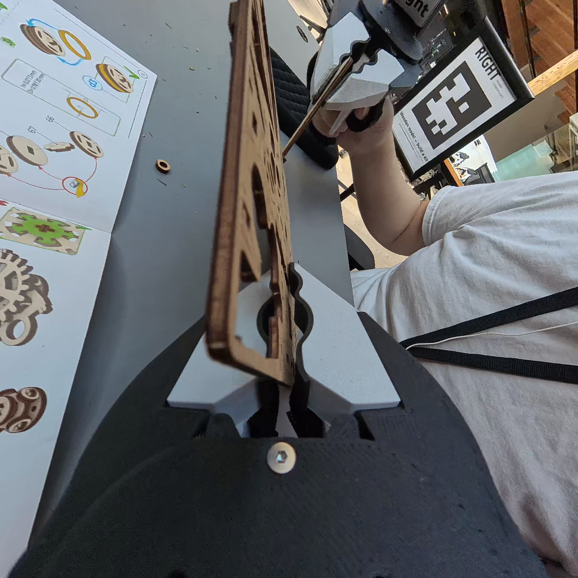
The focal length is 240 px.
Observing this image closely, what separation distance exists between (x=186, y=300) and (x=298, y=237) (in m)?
0.145

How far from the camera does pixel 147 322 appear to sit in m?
0.133

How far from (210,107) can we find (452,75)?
81.1cm

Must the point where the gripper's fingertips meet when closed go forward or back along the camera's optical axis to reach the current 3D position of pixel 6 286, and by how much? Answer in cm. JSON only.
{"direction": "back", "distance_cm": 6.3}

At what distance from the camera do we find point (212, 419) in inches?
2.37

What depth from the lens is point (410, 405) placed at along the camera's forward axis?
0.063 meters

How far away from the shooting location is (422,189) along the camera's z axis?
2281mm

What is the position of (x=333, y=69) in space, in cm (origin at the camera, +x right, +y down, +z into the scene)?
(3.1, -15.1, 16.7)

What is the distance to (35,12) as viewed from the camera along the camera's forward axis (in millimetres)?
145

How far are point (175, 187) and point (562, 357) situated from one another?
341mm

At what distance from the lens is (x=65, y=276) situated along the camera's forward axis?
10.2 cm

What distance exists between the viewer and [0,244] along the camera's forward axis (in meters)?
0.093

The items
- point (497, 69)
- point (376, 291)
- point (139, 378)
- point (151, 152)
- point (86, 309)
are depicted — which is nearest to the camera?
point (139, 378)

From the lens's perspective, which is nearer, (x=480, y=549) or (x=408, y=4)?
(x=480, y=549)

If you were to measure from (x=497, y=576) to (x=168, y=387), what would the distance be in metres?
0.075

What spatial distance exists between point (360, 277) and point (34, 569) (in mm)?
423

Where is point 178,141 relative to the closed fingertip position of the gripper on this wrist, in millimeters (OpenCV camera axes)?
(-86, -101, 37)

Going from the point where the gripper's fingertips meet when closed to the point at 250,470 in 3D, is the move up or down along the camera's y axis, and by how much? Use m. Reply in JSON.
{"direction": "down", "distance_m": 0.050}

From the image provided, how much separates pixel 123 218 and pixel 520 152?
697.5 centimetres

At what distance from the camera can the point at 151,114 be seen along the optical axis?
180 millimetres

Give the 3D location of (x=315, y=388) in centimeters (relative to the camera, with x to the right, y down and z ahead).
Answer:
(0.8, 2.8, 6.9)

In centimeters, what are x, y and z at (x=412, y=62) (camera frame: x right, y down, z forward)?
(11.0, -20.2, 21.6)

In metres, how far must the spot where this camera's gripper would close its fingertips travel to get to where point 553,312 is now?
0.250

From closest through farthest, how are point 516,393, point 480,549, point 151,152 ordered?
point 480,549
point 151,152
point 516,393

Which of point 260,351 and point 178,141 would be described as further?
point 178,141

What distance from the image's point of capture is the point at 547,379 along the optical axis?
20.5 cm

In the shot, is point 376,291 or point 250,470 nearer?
point 250,470
